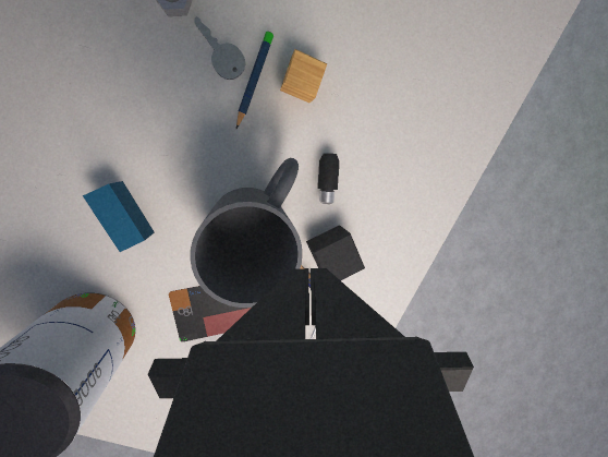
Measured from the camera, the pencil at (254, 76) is 0.27 metres away.
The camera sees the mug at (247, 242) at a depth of 0.30 metres.
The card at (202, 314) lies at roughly 0.31 metres from the camera.
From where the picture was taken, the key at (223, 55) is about 0.27 metres away.
